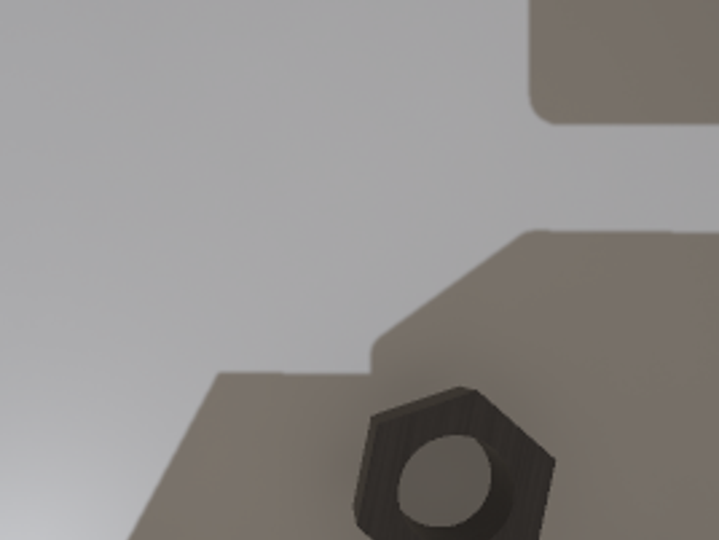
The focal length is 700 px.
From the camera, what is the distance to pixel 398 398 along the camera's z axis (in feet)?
0.363

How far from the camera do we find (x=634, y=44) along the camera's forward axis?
0.120 m

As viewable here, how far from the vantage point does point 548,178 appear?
0.116 metres

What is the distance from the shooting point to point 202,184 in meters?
0.113

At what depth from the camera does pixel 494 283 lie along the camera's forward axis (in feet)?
0.374

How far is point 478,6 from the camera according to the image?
0.119 meters

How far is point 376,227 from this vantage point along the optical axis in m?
0.114
